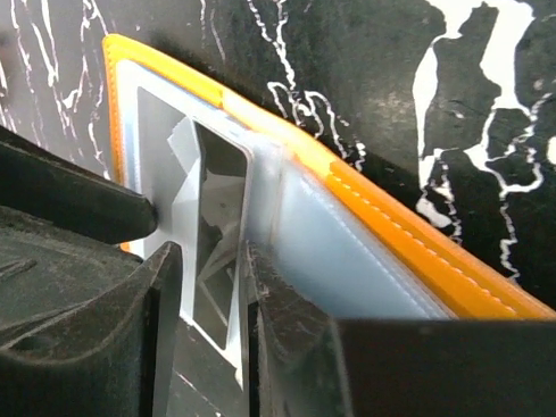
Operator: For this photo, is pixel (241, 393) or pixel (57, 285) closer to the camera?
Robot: pixel (57, 285)
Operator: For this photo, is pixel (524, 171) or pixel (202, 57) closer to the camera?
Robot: pixel (524, 171)
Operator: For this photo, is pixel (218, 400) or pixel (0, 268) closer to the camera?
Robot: pixel (0, 268)
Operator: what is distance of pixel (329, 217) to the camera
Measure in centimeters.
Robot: 11.9 cm
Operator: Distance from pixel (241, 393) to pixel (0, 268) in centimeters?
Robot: 10.7 cm
